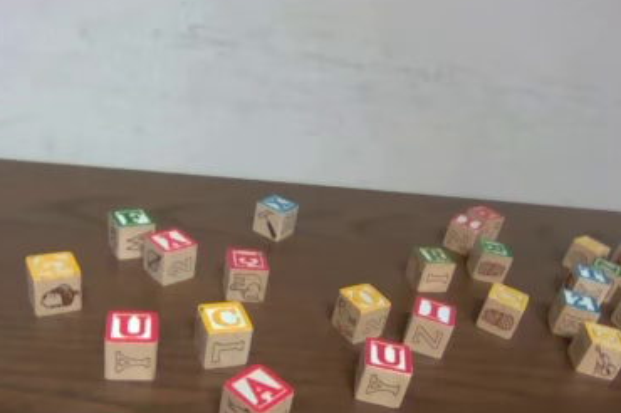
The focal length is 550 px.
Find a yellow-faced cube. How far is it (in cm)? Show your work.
Pixel: (56, 292)
Opposite edges: (50, 255), (58, 313)
Apparent size = √((58 − 50)² + (313 − 255)²) = 59 px
Physical size ≈ 4.0 cm
Depth = focal length × physical size ÷ apparent size = 550 × 4.0 ÷ 59 = 37.3 cm
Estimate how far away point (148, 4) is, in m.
0.512
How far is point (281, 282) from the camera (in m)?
0.453
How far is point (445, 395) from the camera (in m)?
0.372
